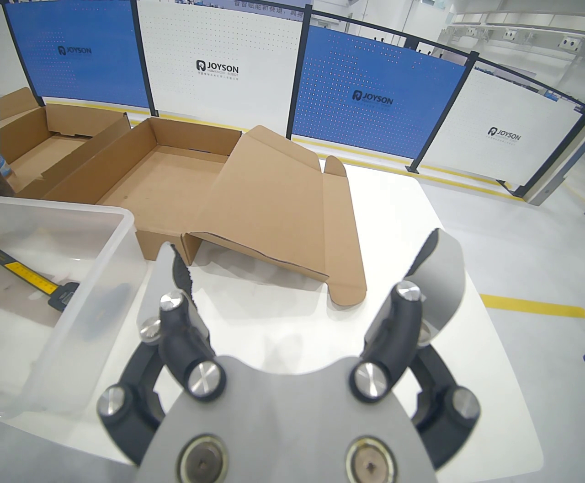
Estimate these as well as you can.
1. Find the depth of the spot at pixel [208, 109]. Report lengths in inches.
Around 90.3 in.
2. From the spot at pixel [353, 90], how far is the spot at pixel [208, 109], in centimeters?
It's about 150.1 cm.
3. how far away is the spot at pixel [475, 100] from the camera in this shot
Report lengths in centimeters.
The spot at pixel [475, 100] sits about 192.9 cm away.
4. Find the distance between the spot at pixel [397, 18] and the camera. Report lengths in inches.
Maybe 83.4 in.
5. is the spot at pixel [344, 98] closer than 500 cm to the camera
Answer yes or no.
yes
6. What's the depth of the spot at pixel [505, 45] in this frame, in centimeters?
The camera is 216.7 cm from the spot at pixel [505, 45].
